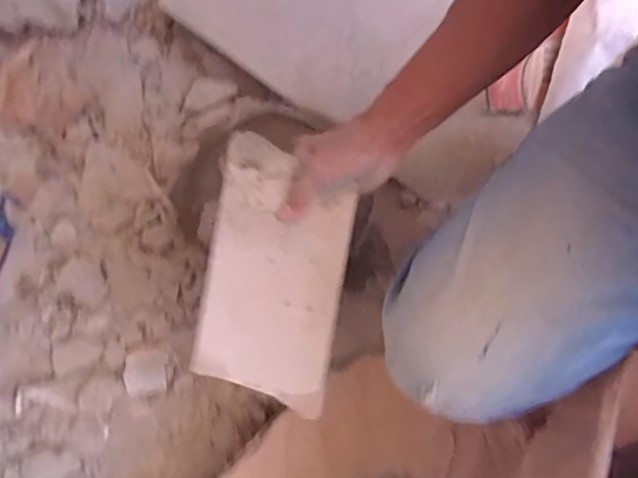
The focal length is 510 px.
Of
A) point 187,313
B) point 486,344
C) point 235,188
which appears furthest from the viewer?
point 187,313

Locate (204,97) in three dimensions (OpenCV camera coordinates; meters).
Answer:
(-0.180, -0.224, 0.816)

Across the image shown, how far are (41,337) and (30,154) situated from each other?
293 mm

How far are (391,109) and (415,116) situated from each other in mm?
23

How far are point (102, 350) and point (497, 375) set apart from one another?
57.6 centimetres

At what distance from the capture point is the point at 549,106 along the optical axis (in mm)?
739

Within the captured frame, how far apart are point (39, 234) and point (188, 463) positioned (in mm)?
404

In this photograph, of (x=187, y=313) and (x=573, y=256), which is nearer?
(x=573, y=256)

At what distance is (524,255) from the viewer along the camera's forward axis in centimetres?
36.0

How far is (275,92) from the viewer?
2.622 ft

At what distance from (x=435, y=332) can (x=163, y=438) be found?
467 mm

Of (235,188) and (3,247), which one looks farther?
(3,247)

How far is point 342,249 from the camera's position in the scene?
484 millimetres

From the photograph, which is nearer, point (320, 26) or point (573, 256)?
point (573, 256)

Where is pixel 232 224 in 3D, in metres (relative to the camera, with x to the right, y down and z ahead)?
(-0.079, -0.014, 0.478)

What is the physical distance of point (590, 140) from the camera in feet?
1.273

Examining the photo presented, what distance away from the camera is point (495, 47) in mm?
415

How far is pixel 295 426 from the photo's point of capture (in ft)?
1.979

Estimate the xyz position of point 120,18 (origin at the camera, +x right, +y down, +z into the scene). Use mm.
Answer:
(-319, -358, 843)

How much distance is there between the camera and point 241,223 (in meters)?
0.478

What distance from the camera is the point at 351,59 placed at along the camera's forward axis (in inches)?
31.06

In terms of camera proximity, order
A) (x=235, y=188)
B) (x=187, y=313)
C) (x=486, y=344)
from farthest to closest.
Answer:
(x=187, y=313), (x=235, y=188), (x=486, y=344)

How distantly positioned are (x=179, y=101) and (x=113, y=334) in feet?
1.278
